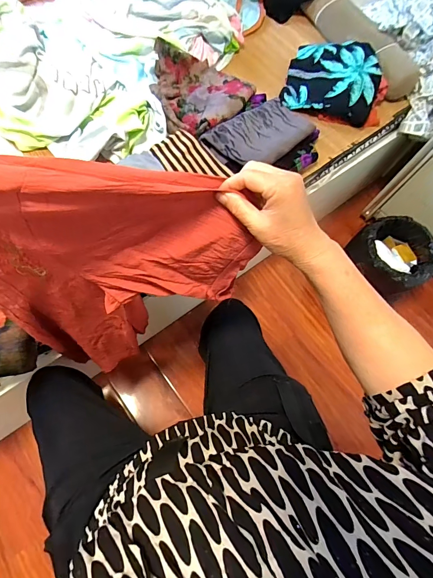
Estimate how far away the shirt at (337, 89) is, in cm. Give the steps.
Edges: (281, 90), (379, 90)
True size ≈ 27.8 cm
Size in the image = 379 - 281 = 98 px
Focal length ≈ 340 px
Depth = focal length * true size / size in the image = 340 * 27.8 / 98 = 96.4 cm
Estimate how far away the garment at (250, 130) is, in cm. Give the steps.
Edges: (220, 158), (305, 115)
True size ≈ 23.4 cm
Size in the image = sqrt((305 - 220)^2 + (158 - 115)^2) = 95 px
Depth = focal length * true size / size in the image = 340 * 23.4 / 95 = 83.7 cm
